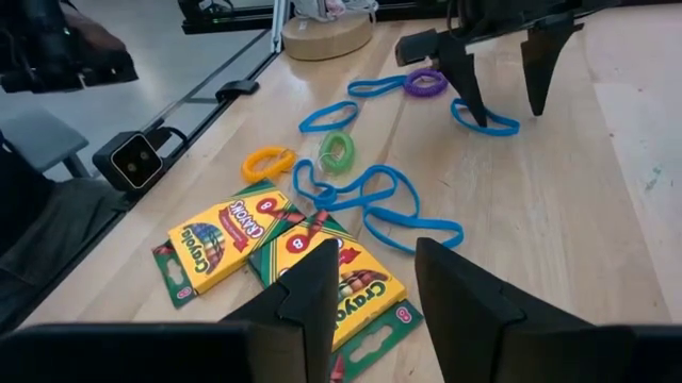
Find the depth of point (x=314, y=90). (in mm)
It's about 448 millimeters away.

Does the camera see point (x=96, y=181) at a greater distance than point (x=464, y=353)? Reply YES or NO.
YES

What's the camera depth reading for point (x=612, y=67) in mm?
372 millimeters from the camera.

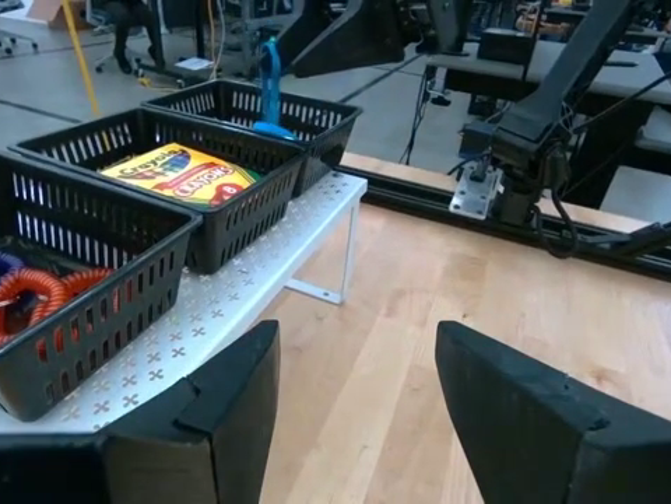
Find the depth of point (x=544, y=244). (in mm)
It's about 598 millimeters away.

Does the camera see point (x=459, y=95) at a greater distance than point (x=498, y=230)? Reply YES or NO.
YES

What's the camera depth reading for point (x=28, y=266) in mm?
249 millimeters from the camera.

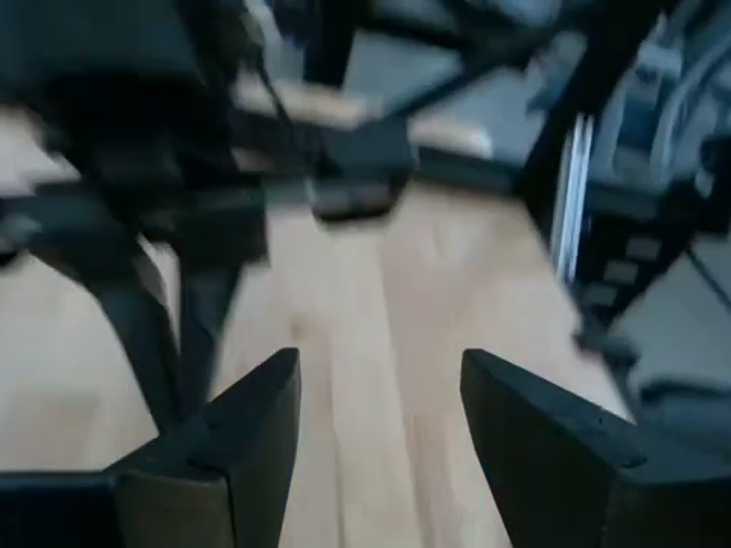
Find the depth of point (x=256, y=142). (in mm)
It's about 485 millimeters away.

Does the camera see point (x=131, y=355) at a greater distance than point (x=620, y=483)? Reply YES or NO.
YES

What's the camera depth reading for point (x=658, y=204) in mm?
618 millimeters from the camera.

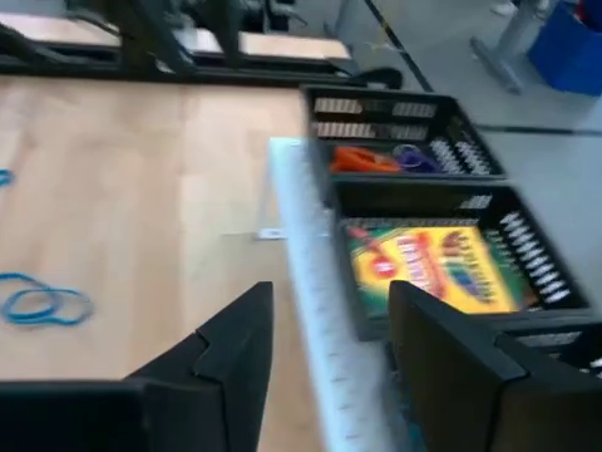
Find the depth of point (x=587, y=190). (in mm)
It's about 2135 millimeters away.

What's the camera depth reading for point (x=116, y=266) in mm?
421 millimeters from the camera.

